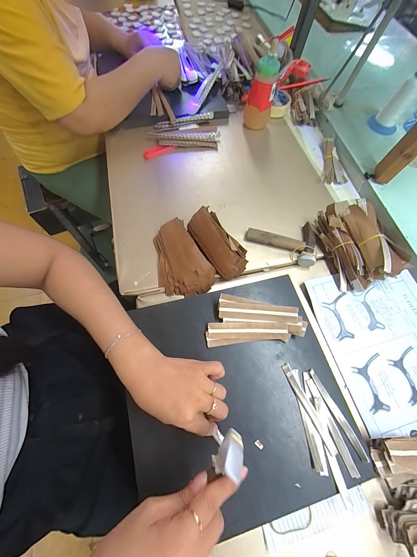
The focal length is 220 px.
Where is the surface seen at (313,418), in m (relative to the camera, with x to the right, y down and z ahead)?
(0.146, 0.194, 0.307)

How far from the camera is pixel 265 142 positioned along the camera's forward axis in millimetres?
551

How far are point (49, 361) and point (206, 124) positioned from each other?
60.0 cm

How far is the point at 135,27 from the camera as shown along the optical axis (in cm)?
72.2

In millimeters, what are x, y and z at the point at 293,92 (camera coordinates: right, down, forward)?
(229, -498, 592)

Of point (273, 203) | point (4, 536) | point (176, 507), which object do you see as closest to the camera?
point (176, 507)

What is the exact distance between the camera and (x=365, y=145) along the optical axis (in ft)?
1.983

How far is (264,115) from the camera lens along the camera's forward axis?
0.535 meters

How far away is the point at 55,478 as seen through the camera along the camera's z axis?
311mm

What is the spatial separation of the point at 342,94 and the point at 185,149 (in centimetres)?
42.5

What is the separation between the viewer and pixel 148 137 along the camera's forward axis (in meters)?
0.526

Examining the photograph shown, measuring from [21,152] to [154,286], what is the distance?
541mm

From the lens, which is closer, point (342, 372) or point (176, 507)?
point (176, 507)

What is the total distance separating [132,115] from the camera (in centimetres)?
52.3

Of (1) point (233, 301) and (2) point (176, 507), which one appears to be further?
(1) point (233, 301)

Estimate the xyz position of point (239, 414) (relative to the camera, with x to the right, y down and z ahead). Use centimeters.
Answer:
(4.3, 19.0, 30.8)

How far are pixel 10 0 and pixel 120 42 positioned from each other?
31.7cm

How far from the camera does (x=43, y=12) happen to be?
379 millimetres

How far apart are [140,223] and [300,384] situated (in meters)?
0.395

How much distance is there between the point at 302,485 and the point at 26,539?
1.261 ft

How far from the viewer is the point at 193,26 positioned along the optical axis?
74.9 cm

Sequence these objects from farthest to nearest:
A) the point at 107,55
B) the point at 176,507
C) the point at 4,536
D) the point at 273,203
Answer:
the point at 107,55 → the point at 273,203 → the point at 4,536 → the point at 176,507

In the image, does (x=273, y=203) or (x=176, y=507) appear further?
(x=273, y=203)
